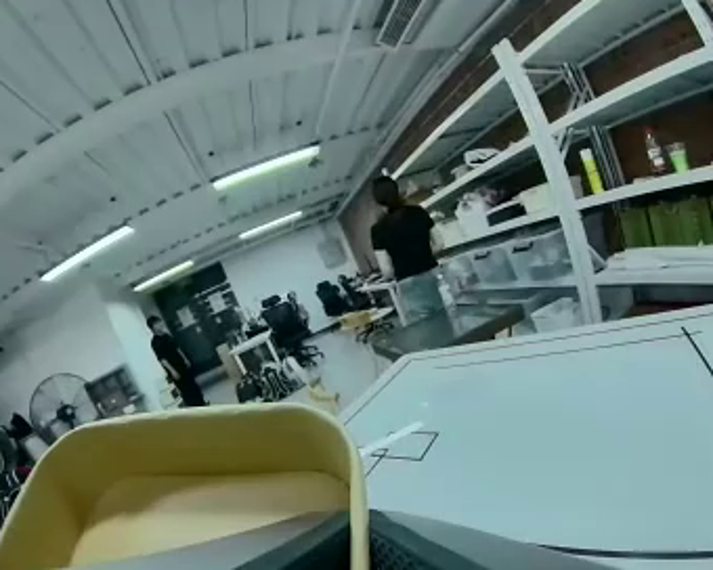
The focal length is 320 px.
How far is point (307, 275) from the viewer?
6.212m

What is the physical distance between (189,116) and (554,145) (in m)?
2.853

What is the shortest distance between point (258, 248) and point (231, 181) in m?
2.702

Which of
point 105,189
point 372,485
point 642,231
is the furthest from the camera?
point 105,189

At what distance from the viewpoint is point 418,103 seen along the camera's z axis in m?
3.532

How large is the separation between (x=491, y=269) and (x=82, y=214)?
4.246m

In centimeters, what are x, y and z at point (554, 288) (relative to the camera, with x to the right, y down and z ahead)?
(145.0, -2.4, 212.2)

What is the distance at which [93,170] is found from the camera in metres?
2.518

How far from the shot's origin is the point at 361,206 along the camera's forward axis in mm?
6224

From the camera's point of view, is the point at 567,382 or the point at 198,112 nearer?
the point at 567,382

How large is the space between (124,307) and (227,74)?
16.521ft

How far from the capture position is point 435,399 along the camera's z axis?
589 mm

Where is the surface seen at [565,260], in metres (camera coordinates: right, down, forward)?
(1.275, -0.192, 1.769)

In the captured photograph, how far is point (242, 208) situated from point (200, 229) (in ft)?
2.804

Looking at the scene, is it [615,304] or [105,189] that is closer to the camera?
[615,304]

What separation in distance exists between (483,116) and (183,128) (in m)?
2.620

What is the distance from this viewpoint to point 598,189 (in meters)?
1.496

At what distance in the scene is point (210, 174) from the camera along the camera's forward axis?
12.723 feet

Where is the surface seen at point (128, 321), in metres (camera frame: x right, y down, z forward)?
(-4.270, 0.525, 5.229)

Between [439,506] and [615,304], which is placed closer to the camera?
[439,506]

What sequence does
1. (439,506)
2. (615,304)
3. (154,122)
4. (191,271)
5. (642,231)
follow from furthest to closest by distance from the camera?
(191,271) > (154,122) > (615,304) > (642,231) > (439,506)

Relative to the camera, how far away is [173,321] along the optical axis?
19.296 ft

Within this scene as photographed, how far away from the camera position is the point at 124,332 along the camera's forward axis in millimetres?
4953
